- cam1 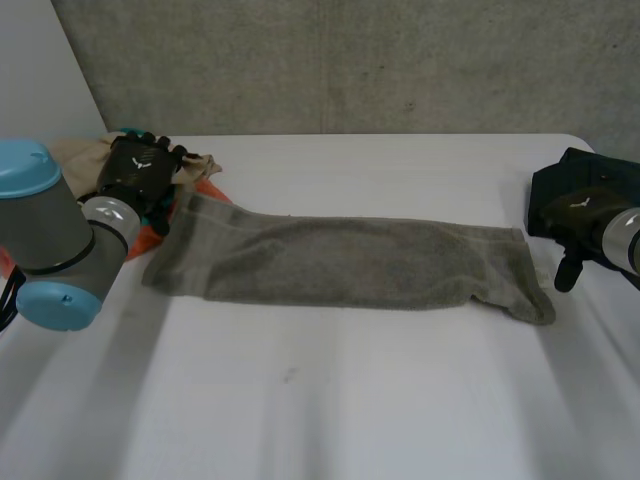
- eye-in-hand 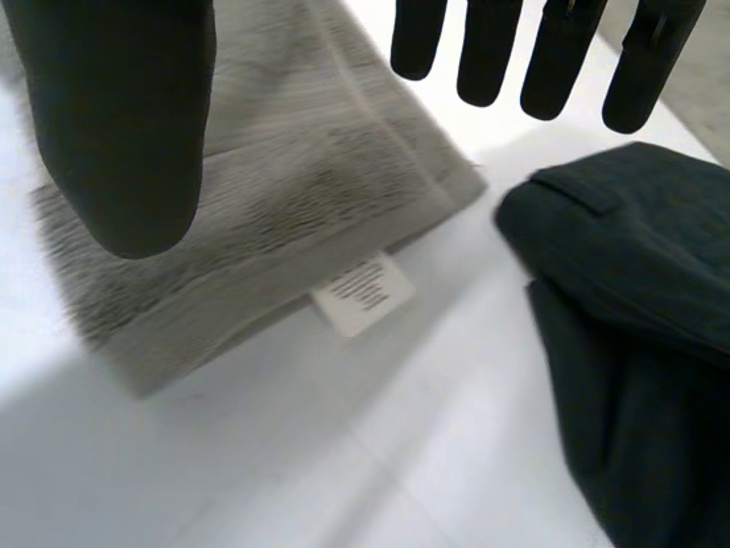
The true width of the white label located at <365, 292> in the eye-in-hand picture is 3 cm.
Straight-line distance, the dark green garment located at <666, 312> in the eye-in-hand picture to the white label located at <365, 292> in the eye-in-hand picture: 13 cm.
